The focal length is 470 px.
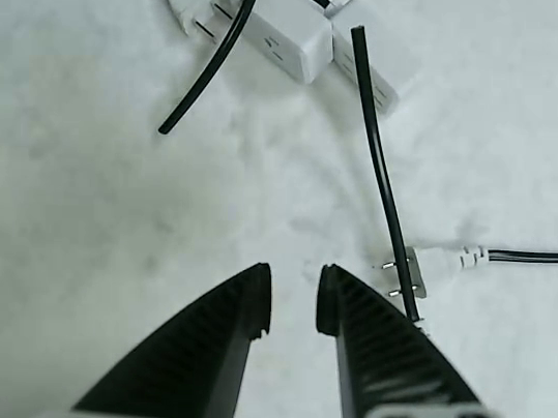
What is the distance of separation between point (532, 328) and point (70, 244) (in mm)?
214

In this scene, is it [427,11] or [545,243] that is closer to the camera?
[545,243]

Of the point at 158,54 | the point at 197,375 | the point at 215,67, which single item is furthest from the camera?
the point at 158,54

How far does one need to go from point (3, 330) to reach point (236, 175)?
4.84 inches

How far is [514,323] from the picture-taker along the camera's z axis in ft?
0.701

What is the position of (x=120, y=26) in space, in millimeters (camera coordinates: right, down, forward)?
(-78, -90, 236)

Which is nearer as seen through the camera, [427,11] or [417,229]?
[417,229]

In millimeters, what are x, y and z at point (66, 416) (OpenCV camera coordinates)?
(-34, 33, 76)

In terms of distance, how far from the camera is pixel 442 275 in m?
0.215

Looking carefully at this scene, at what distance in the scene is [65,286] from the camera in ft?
0.698

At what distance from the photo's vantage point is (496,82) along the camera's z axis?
0.235 meters

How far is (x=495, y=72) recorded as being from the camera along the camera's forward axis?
0.236m

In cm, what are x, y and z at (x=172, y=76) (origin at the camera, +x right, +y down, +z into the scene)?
(-5.2, -6.5, 23.2)

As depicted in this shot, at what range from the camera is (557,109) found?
0.766 feet

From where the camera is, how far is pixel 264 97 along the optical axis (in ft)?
0.757

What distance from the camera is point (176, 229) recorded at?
218 millimetres

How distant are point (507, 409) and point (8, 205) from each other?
0.243 metres

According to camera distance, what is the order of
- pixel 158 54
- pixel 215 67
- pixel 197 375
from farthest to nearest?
pixel 158 54, pixel 215 67, pixel 197 375

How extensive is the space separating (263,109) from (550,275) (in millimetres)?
157

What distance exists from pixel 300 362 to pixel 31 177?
0.492 ft

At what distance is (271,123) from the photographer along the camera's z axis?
0.229 m
